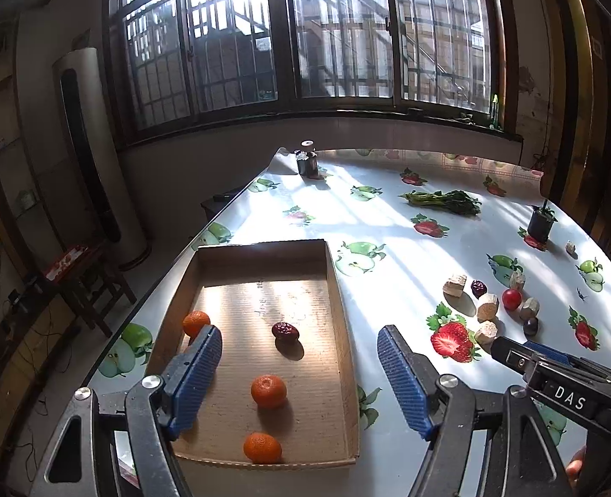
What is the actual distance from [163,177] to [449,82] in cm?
195.8

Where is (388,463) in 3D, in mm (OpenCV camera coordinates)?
(75, 187, 162)

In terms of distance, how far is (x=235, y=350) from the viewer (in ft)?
0.899

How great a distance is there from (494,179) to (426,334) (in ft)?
2.068

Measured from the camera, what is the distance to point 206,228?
1.589 feet

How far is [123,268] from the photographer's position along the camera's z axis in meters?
1.661

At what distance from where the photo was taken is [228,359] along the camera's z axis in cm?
26.3

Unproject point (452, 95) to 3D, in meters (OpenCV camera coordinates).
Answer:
(0.836, -0.877, 1.118)

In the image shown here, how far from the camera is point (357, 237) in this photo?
45.1 centimetres

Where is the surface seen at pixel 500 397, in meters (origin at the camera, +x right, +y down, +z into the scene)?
(0.071, 0.053, 0.062)

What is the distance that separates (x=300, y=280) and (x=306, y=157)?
1.473ft

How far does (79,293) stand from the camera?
3.207 ft

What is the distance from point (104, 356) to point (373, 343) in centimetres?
34.1

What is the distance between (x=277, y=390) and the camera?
0.210m

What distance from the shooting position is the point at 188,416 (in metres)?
0.070

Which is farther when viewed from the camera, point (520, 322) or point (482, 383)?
point (520, 322)

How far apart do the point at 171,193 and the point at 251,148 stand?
0.736 m

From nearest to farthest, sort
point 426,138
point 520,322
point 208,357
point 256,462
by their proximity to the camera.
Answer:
point 208,357 → point 256,462 → point 520,322 → point 426,138

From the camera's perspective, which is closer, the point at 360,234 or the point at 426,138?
the point at 360,234

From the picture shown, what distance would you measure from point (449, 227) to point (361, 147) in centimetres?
97.4

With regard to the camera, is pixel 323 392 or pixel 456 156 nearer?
pixel 323 392

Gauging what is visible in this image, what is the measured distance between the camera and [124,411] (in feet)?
0.189

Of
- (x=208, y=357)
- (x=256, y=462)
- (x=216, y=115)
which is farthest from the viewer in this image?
(x=216, y=115)
